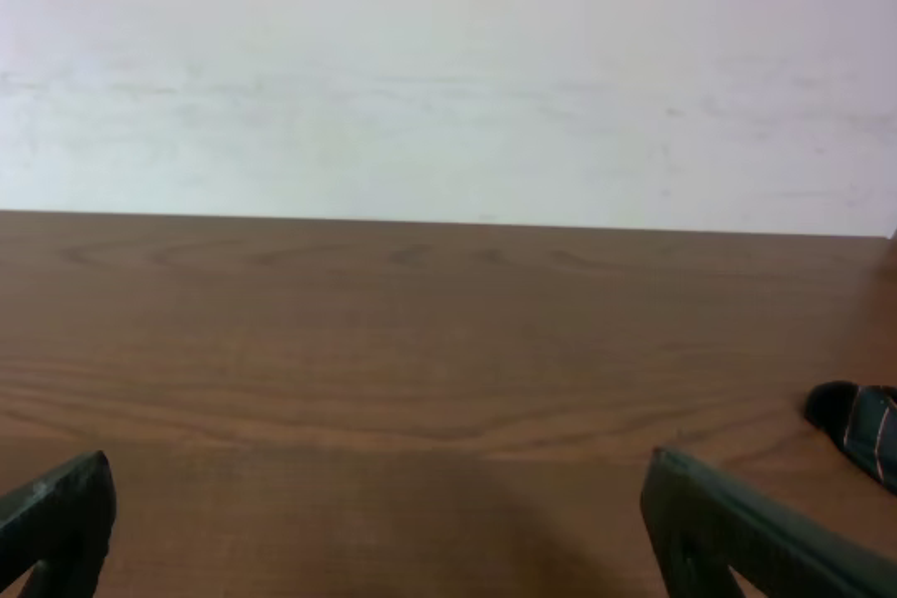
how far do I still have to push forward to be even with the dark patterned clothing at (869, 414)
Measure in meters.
0.186 meters.

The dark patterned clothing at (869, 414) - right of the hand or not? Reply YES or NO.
YES.

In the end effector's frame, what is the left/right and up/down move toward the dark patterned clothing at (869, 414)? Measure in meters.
Right: 0.289 meters; down: 0.121 meters.

